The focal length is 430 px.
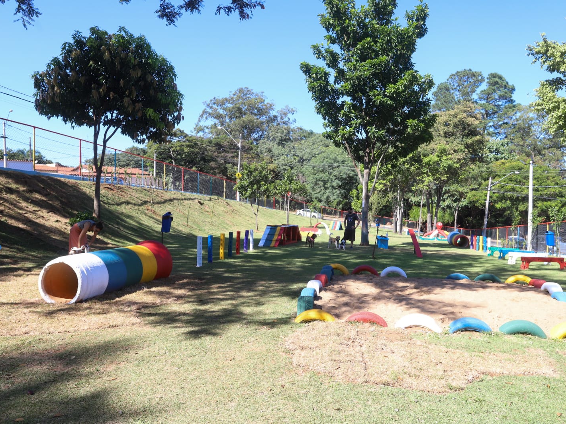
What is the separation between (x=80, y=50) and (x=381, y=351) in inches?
516

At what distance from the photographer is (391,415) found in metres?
3.47

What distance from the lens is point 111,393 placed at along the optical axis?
389 cm

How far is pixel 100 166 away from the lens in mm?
14308

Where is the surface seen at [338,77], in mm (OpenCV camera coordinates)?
(2604, -6306, 20135)

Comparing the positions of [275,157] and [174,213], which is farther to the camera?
[275,157]

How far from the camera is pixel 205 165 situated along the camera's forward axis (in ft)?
180

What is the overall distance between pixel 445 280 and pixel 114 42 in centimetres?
1186

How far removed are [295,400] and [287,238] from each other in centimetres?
1883

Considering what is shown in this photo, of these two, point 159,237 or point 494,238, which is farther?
point 494,238

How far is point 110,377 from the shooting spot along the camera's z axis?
14.0ft

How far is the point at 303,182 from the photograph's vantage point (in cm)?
6362

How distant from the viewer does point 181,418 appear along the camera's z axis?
3.43m

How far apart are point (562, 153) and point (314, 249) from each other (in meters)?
56.7

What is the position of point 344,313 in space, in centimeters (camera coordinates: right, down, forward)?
(98, 162, 685)

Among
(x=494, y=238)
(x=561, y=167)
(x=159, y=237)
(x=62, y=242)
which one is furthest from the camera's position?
(x=561, y=167)

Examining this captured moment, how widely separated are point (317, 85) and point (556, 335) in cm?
1622

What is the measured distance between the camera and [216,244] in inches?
800

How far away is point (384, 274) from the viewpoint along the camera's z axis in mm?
10393

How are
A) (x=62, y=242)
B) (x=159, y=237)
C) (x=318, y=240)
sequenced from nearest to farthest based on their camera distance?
(x=62, y=242) < (x=159, y=237) < (x=318, y=240)

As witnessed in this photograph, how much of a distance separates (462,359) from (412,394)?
1.14 metres

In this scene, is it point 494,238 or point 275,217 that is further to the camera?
point 275,217

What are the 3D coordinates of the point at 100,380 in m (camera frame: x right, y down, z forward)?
(-1.76, 1.63, 4.21)
